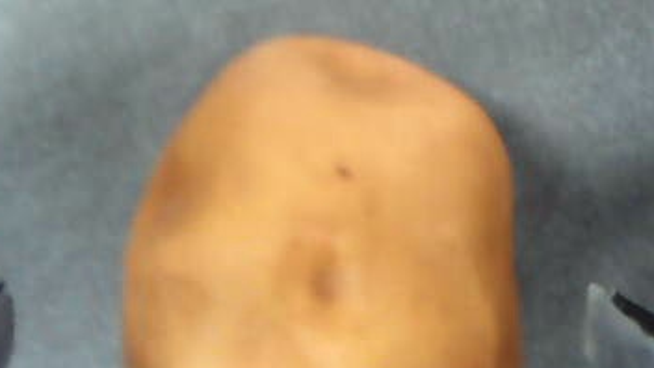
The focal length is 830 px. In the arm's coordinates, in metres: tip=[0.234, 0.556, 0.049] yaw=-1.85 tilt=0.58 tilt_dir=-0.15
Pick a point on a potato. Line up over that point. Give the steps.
Potato: at (324, 315)
Where the gripper would land: (315, 305)
Offset right in the image ≈ 0.003 m
Offset up in the image ≈ -0.002 m
Image right, in the arm's axes = (cos(yaw), sin(yaw)) = (cos(-1.85), sin(-1.85)) = (-0.276, -0.961)
Image up, in the arm's axes = (-sin(yaw), cos(yaw)) = (0.961, -0.276)
Move = offset right * image right + offset up * image up = 0.003 * (-0.276, -0.961) + (-0.002) * (0.961, -0.276) = (-0.003, -0.002) m
New position = tip + move = (0.234, 0.556) + (-0.003, -0.002) = (0.231, 0.554) m
Distance to move = sqrt((-0.003)^2 + (-0.002)^2) = 0.004 m
Lined up before moving (within 0.02 m)? 0.004 < 0.02, so yes
